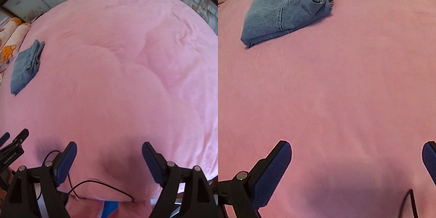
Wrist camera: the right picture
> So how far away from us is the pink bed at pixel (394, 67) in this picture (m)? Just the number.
0.226
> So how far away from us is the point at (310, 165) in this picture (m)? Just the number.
0.236
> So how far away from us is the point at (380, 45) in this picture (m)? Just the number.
0.243
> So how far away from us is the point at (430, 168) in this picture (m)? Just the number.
0.086
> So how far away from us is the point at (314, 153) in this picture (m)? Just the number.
0.239
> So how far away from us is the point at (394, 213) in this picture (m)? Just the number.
0.177
